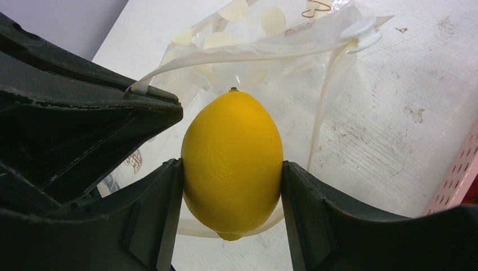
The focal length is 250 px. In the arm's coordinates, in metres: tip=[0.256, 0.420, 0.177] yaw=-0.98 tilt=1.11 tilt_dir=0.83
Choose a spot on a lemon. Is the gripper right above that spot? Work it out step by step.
Lemon: pixel (231, 151)
Going straight down, the gripper lands at: (232, 165)
Offset right in the image ≈ 0.012 m
Offset up in the image ≈ 0.005 m
Image right, in the arm's axes = (cos(yaw), sin(yaw)) = (cos(-0.98), sin(-0.98)) = (0.557, -0.830)
Image up, in the arm's axes = (-sin(yaw), cos(yaw)) = (0.830, 0.557)
Move = offset right × image right + offset up × image up = 0.012 × (0.557, -0.830) + 0.005 × (0.830, 0.557) = (0.011, -0.007) m
Goal = tip + move = (0.256, 0.420) + (0.011, -0.007) = (0.267, 0.413) m
Length of the move = √(0.011² + (-0.007)²) = 0.013 m
Lined up (within 0.02 m)? 0.013 < 0.02, so yes
